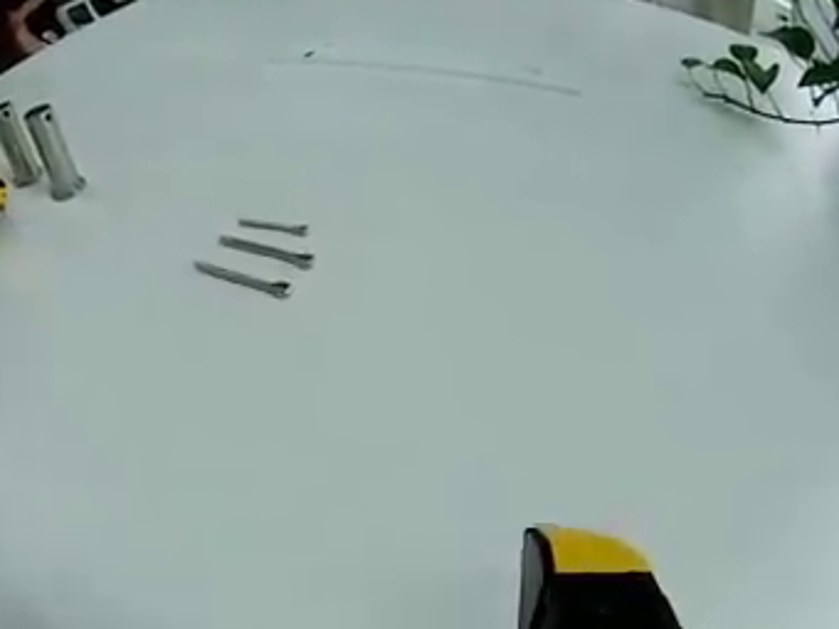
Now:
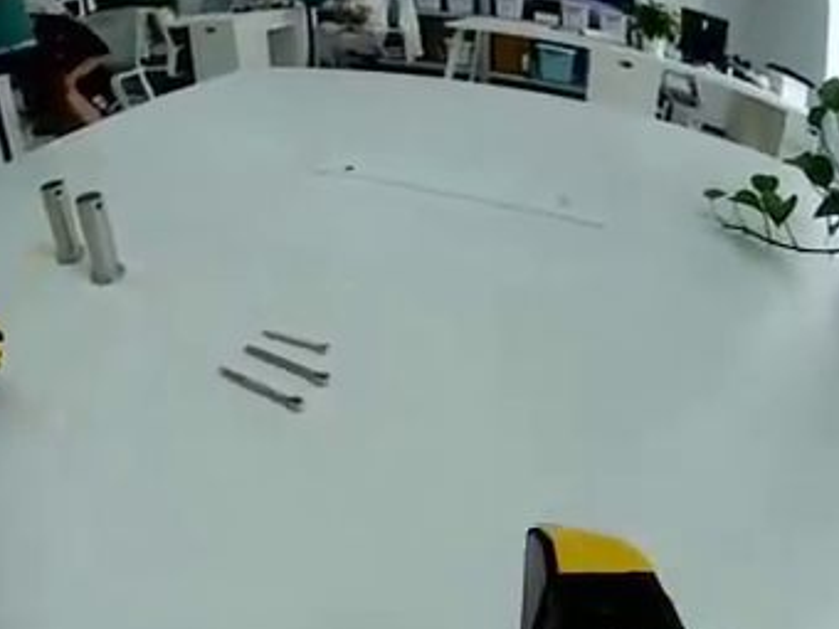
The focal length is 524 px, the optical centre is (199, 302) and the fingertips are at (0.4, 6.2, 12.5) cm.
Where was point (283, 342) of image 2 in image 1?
[259, 228]
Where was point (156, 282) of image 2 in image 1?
[118, 191]
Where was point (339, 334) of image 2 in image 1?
[315, 213]
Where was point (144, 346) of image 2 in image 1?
[112, 253]
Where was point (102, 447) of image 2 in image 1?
[79, 363]
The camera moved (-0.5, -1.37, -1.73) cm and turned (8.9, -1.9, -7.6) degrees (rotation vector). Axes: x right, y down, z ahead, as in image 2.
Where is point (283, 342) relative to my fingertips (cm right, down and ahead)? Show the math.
Same point in image 1: (259, 228)
Lens distortion: small
With the camera's turn undone = (259, 228) rotated by (-8.9, 1.9, 7.6) degrees = (280, 319)
Disparity in y = 319 - 342 = -23 px
Pixels from centre = 319 - 302 = 17 px
Depth = (focal length * move down - pixels from centre * move ahead) / disparity = (524 * (-1.37) - 17 * (-1.73)) / (-23) = (-717.88 - (-29.41)) / (-23) = -688.47 / (-23) = 29.9 cm
Right of the camera = (x - centre x) * depth / focal length = (283 - 199) * 29.9 / 524 = 4.8 cm
Down from the camera = (y - centre y) * depth / focal length = (342 - 302) * 29.9 / 524 = 2.3 cm
Offset = (right, down, depth) - fingertips = (4.8, 2.3, 29.9) - (0.4, 6.2, 12.5) = (4.4, -3.9, 17.4) cm
Between the fingers? no
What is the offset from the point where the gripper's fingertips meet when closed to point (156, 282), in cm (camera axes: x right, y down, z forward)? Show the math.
Same point in image 1: (118, 191)
Lens distortion: too large to triangulate
Estimated depth ≈ 36.4 cm
Right of the camera = (x - centre x) * depth / focal length = (156 - 199) * 36.4 / 524 = -3.0 cm
Down from the camera = (y - centre y) * depth / focal length = (282 - 302) * 36.4 / 524 = -1.4 cm
Offset = (right, down, depth) - fingertips = (-3.0, -1.4, 36.4) - (0.4, 6.2, 12.5) = (-3.4, -7.6, 23.9) cm
Between the fingers? no
